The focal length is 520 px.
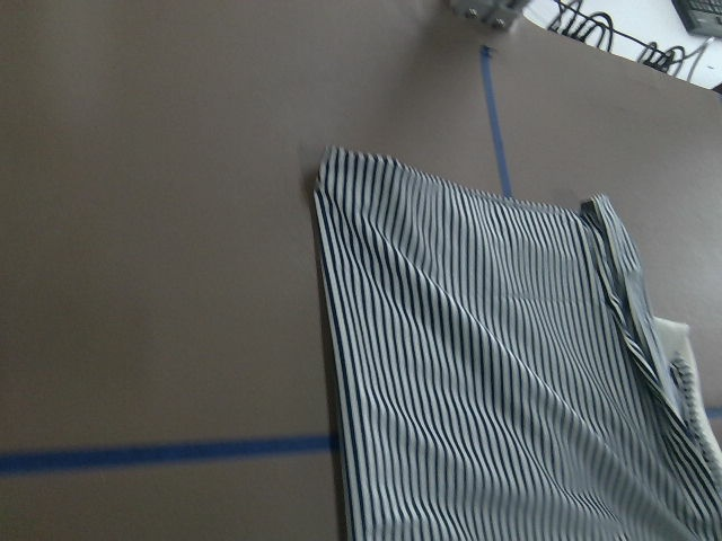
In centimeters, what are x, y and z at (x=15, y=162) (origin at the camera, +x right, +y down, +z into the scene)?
(-18.2, -5.8, 27.4)

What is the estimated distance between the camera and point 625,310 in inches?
16.67

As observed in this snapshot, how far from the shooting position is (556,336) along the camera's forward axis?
0.405 meters

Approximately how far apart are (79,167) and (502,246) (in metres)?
0.288

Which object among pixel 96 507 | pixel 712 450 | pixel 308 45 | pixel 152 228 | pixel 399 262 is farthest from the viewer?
pixel 712 450

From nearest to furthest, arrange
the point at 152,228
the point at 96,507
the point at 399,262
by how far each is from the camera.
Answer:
the point at 96,507, the point at 152,228, the point at 399,262

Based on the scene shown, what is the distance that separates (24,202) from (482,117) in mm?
346

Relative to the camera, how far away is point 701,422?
43.4cm

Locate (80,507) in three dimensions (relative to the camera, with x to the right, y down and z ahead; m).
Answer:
(-0.128, 0.107, 0.238)

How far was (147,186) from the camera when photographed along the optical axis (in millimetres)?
302

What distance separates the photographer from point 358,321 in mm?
330

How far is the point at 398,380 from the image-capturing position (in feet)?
1.075

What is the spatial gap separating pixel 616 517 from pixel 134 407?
12.73 inches

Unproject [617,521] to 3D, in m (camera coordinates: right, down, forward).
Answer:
(0.177, 0.172, 0.361)

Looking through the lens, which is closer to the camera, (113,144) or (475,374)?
(113,144)

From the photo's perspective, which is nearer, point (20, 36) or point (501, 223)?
point (20, 36)

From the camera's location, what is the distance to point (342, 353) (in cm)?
31.8

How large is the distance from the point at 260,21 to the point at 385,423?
293 millimetres

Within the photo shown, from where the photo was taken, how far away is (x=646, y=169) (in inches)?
21.27

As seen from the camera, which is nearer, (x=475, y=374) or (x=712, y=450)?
(x=475, y=374)

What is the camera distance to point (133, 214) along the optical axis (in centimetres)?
29.3

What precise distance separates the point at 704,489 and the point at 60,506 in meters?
0.429

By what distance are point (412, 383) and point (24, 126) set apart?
266 mm
